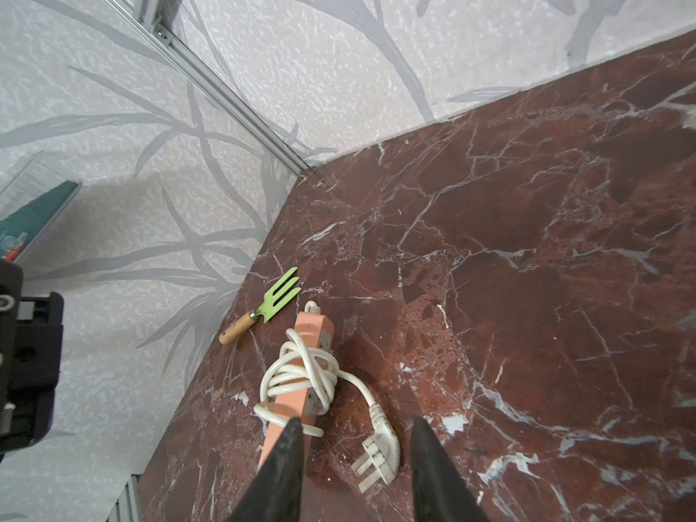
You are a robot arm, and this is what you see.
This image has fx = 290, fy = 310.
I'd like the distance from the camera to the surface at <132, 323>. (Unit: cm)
58.4 centimeters
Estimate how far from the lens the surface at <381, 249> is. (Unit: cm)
40.1 centimeters
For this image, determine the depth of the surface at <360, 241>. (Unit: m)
0.443 meters
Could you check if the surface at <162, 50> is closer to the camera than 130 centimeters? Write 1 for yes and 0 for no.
1
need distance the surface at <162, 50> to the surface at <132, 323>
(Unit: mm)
506 millimeters
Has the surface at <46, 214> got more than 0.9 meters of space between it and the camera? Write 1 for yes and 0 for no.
0
